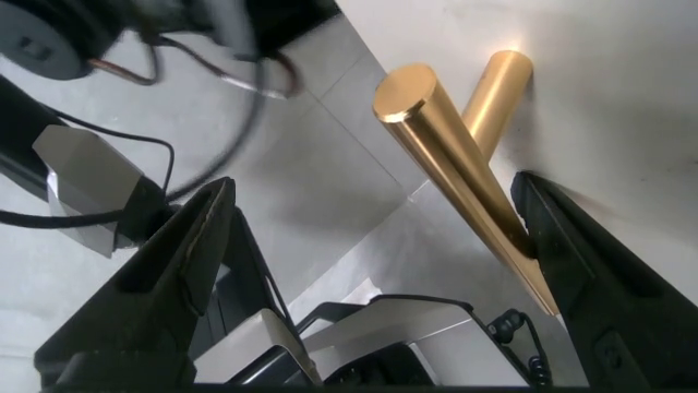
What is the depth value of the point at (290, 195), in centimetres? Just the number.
78.8

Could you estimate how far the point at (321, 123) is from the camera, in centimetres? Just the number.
68.4

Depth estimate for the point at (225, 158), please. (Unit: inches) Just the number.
26.3

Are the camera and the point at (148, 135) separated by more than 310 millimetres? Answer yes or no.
yes

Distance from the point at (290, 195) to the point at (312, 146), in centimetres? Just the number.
13.4

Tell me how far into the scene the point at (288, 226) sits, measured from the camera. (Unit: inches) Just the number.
33.6

